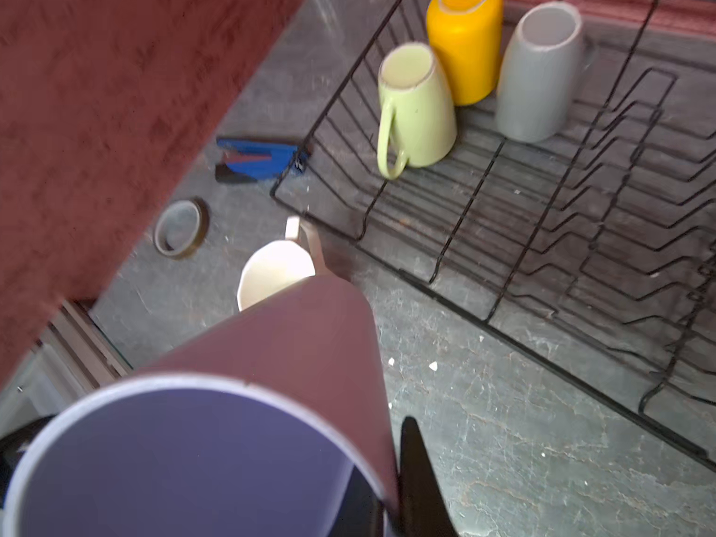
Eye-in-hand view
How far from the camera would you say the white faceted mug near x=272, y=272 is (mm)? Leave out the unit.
342

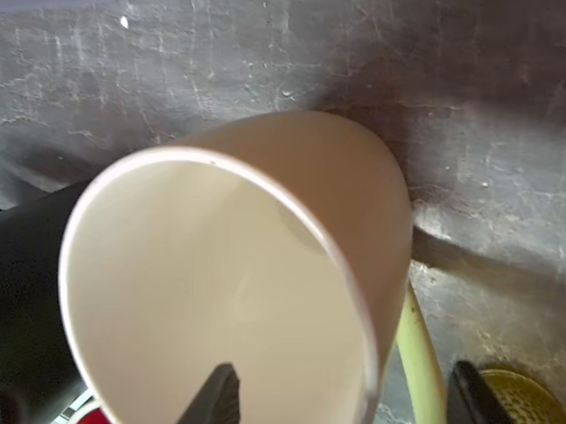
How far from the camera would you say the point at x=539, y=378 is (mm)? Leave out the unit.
192

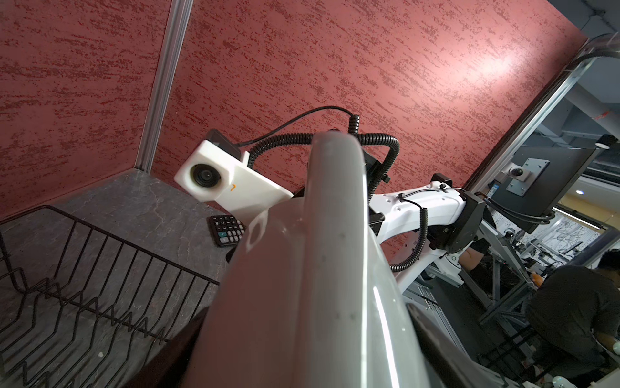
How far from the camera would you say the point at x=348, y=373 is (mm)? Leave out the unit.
52

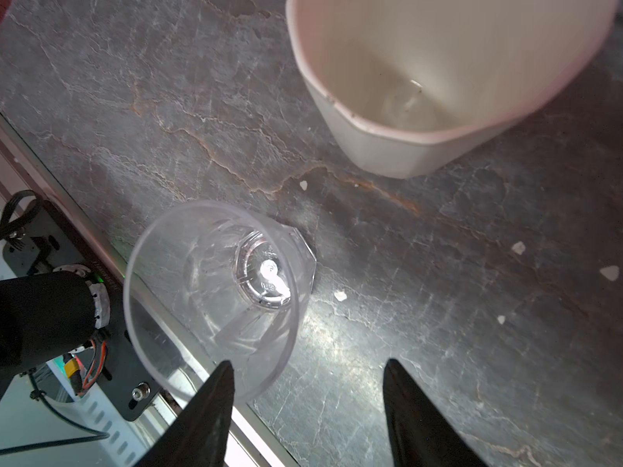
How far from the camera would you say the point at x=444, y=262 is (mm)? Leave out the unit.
173

